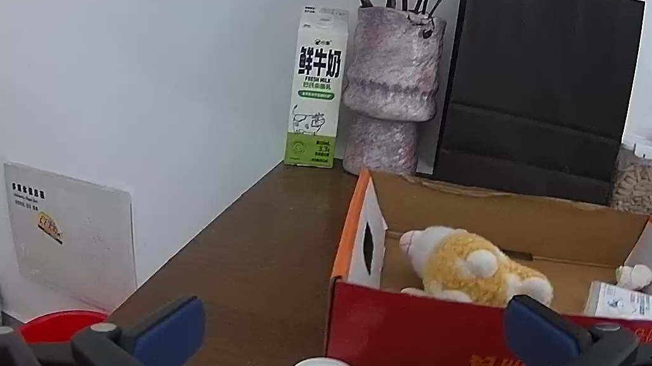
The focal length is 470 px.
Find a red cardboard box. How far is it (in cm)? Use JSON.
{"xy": [423, 344], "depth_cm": 27.0}
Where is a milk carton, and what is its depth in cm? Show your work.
Location: (316, 89)
Edge pixels: (308, 166), (326, 8)
Apparent size = √((326 - 308)² + (166 - 8)²) = 159 px
Physical size ≈ 23.7 cm
Distance from the camera = focal length · physical size / apparent size = 470 · 23.7 / 159 = 70.1 cm
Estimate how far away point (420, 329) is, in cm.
26.6
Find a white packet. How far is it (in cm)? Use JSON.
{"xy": [634, 303], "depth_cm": 32.1}
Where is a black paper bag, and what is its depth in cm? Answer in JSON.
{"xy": [540, 89], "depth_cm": 60.8}
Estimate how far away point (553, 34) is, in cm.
58.8
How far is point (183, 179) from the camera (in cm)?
86.8
